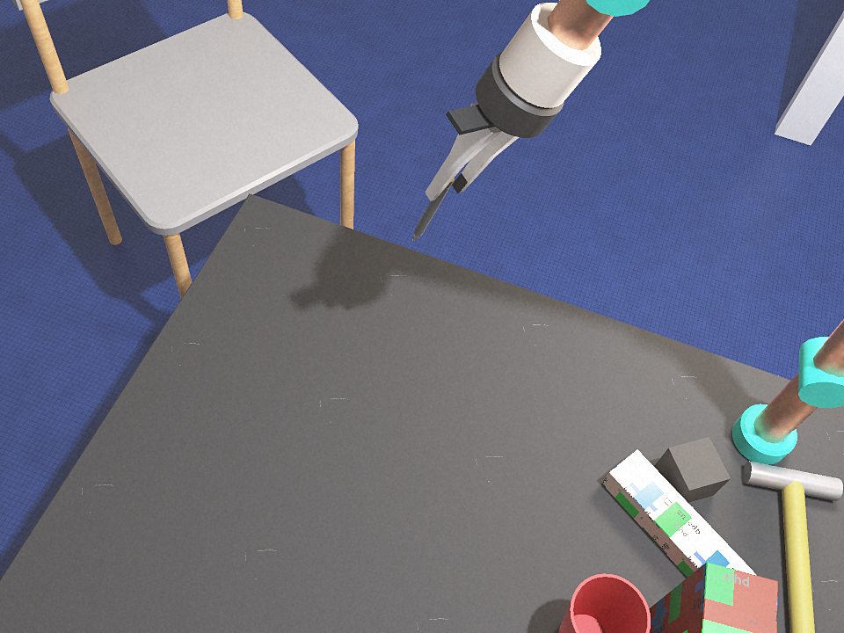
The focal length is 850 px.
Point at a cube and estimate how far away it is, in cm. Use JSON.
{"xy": [694, 469], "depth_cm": 98.0}
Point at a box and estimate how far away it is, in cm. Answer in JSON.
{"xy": [669, 517], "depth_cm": 96.6}
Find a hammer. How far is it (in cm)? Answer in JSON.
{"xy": [796, 530], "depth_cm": 98.2}
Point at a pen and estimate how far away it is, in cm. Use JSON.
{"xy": [429, 213], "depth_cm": 86.6}
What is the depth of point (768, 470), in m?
1.02
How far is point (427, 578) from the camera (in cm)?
94.3
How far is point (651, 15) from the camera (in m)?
2.57
